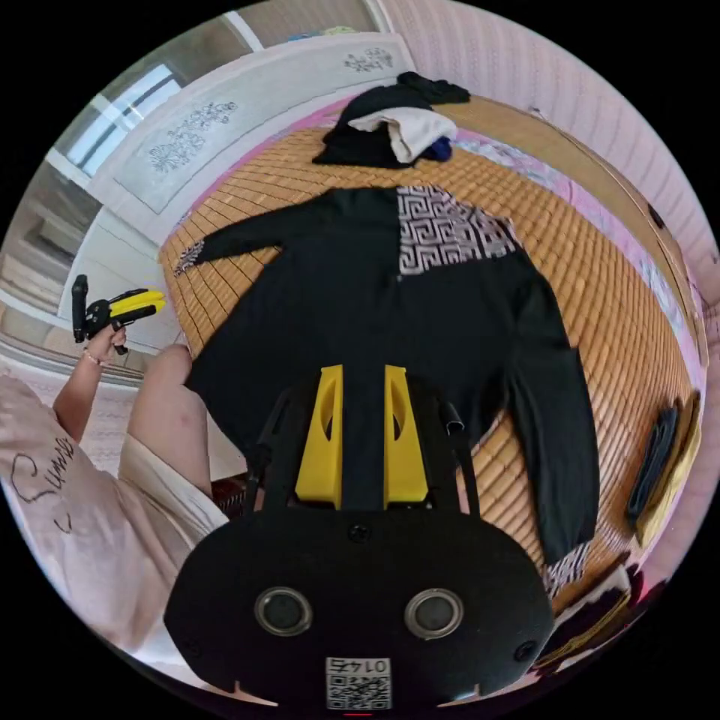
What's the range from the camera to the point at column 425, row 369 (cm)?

I'd say 26.1 centimetres.

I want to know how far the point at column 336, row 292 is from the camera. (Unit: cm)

It's about 30.5 centimetres away.

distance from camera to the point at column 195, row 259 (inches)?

Roughly 17.1 inches.

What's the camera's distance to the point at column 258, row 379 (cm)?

About 30.5 centimetres from the camera.

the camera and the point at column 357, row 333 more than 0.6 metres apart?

no

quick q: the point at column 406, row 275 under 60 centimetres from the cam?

yes

